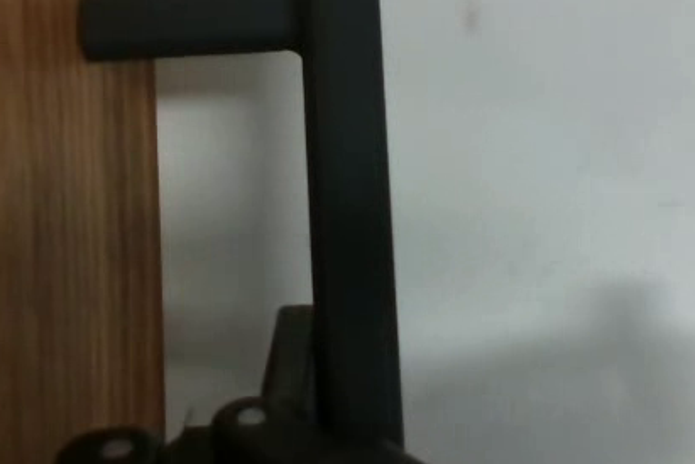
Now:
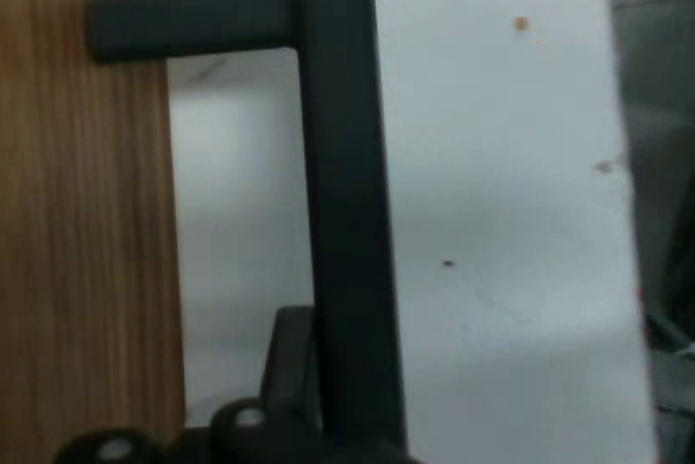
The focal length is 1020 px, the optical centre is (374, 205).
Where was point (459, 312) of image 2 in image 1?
out of view
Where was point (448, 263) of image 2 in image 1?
out of view
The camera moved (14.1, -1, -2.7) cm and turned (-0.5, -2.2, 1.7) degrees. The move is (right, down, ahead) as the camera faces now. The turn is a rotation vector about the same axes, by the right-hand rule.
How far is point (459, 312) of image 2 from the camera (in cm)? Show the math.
Match in image 1: out of view, so can't triangulate
Depth by eye ≈ 24.9 cm
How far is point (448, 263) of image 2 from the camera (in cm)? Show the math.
Match in image 1: out of view, so can't triangulate
Depth by eye ≈ 25.1 cm
